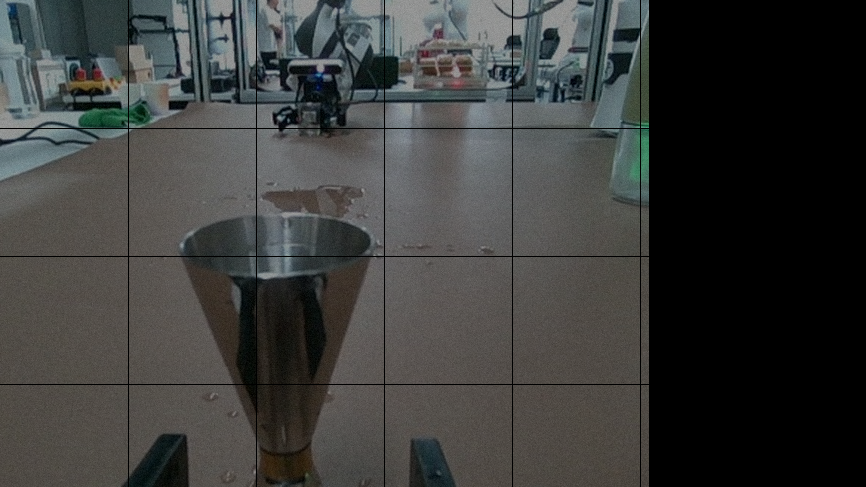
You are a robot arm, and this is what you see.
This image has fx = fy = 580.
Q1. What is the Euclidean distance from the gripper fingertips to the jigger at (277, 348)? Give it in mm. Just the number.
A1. 59

